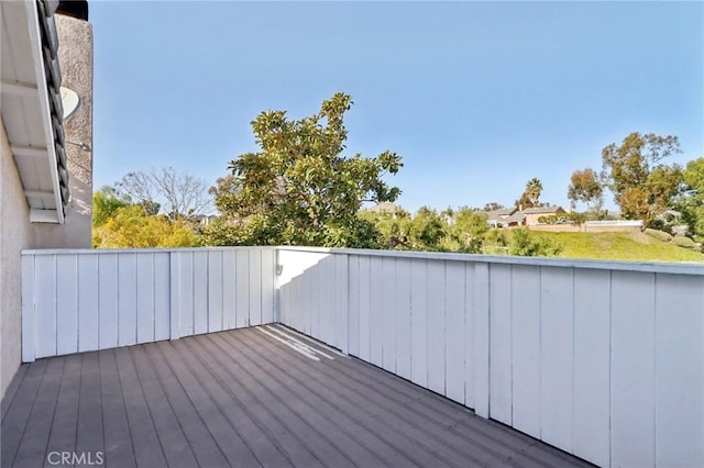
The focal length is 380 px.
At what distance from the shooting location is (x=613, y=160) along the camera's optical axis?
21531 mm

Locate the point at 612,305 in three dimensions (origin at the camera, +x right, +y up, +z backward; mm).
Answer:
(1349, -374, -1945)

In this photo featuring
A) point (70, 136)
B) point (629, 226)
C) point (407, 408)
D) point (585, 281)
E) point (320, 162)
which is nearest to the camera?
point (585, 281)

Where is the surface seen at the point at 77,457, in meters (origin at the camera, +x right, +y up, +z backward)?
(-1.52, -1.24, -2.07)

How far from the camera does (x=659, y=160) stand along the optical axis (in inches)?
770

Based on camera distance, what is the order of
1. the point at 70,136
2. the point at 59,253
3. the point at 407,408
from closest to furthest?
the point at 407,408, the point at 59,253, the point at 70,136

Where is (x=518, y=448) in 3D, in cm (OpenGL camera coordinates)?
(96, -124, -216)

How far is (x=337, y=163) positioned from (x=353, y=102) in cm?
149

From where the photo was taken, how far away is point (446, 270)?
2863mm

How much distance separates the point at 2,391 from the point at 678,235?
2119cm

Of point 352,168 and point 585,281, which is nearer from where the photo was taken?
point 585,281

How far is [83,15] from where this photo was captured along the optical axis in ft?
18.0

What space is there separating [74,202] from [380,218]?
7.39 meters

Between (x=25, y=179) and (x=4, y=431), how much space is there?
7.68ft

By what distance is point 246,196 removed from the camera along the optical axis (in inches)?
292

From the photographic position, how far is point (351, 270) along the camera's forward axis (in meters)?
3.83

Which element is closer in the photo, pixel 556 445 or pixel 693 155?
pixel 556 445

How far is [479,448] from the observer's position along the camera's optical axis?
2.15 metres

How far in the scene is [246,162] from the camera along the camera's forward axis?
24.0 feet

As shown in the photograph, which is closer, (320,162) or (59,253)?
(59,253)

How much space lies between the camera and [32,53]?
229cm

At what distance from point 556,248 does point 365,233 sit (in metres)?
11.1

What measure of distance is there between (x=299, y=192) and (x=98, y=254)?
3855 mm
